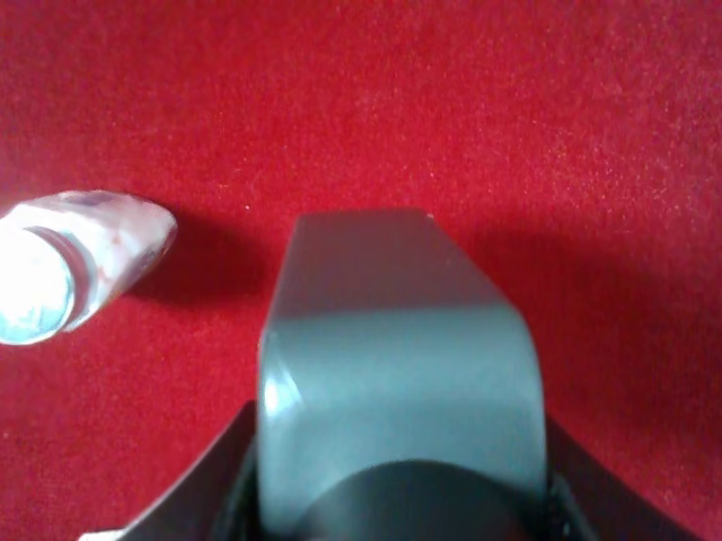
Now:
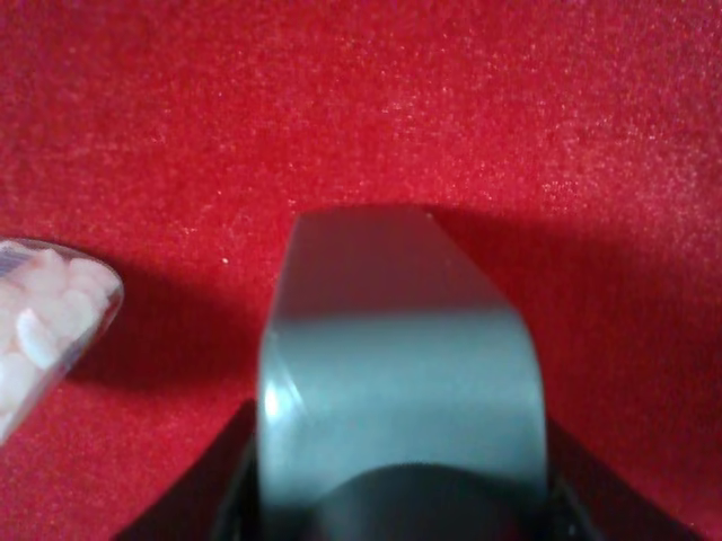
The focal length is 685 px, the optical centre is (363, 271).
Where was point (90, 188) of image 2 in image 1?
[157, 156]
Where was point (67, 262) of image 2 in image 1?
[142, 202]
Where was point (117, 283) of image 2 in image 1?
[174, 221]
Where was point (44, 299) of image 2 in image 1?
[135, 216]
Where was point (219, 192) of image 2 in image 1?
[244, 159]
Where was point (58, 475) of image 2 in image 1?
[119, 371]
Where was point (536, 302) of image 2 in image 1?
[464, 239]
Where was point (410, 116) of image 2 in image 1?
[374, 108]
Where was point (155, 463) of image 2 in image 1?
[192, 362]
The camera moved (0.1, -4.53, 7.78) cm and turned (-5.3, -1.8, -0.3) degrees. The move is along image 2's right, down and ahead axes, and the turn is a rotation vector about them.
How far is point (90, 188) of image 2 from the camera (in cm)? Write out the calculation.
In image 1: (157, 156)
Lens distortion: small
Corrected for the turn = (157, 156) rotated by (5.3, 1.8, 0.3) degrees = (177, 90)
Shift in y = 90 - 188 = -98 px
Pixels from centre = 90 - 271 = -181 px
Depth = (focal length · move down - pixels from centre · move ahead) / shift = (685 · (-4.53) - (-181) · 7.78) / (-98) = (-3103.05 - (-1408.18)) / (-98) = -1694.87 / (-98) = 17.3 cm
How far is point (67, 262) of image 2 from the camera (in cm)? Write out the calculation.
In image 1: (142, 202)
Lens distortion: small
Corrected for the turn = (142, 202) rotated by (5.3, 1.8, 0.3) degrees = (163, 137)
Shift in y = 137 - 262 = -125 px
Pixels from centre = 137 - 271 = -134 px
Depth = (focal length · move down - pixels from centre · move ahead) / shift = (685 · (-4.53) - (-134) · 7.78) / (-125) = (-3103.05 - (-1042.52)) / (-125) = -2060.53 / (-125) = 16.5 cm
